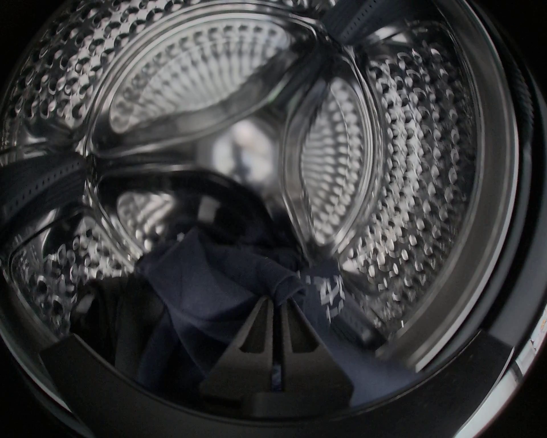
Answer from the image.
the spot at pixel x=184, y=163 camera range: 16 cm.
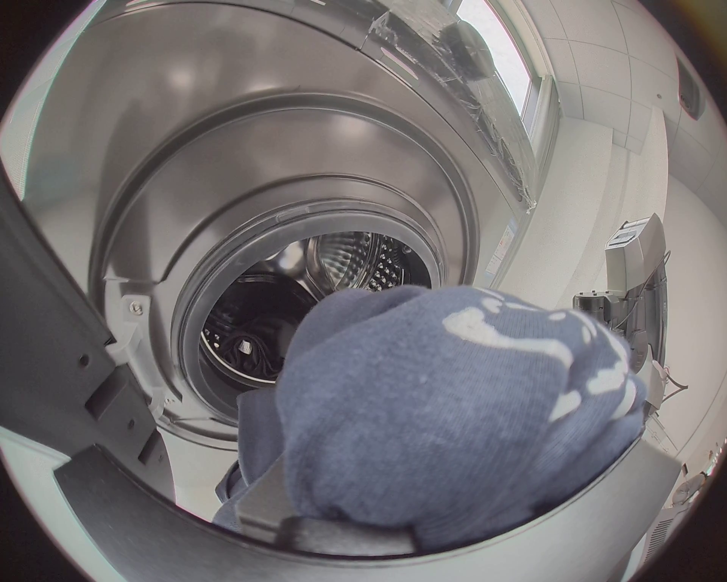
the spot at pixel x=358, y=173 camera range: 12 cm.
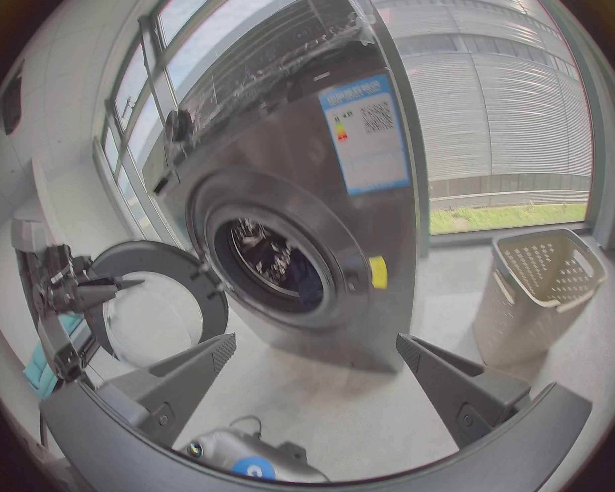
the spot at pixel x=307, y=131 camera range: 16 cm.
